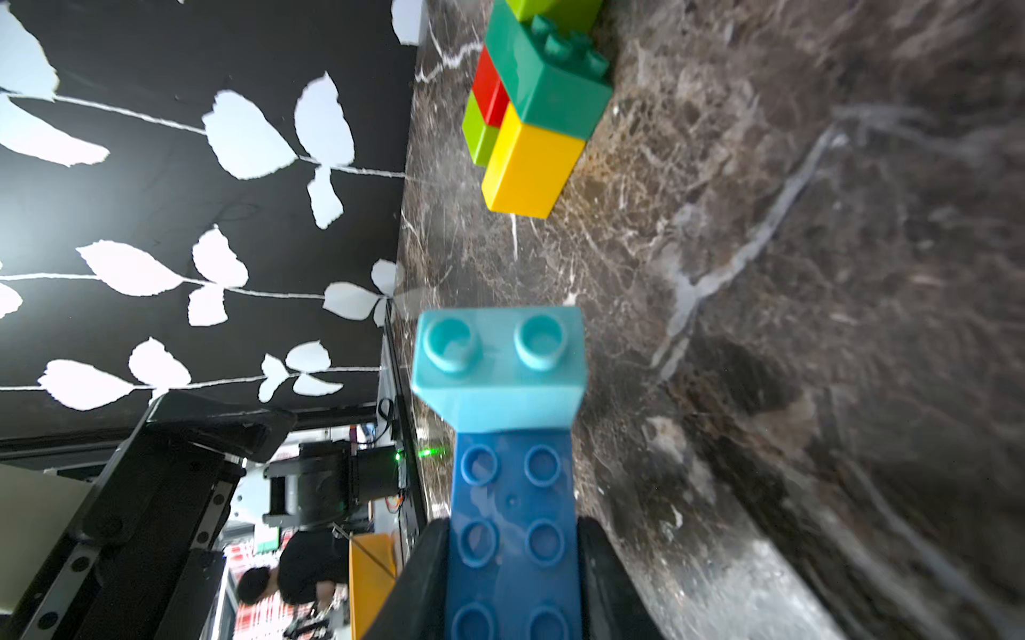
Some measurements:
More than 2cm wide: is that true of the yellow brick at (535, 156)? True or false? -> true
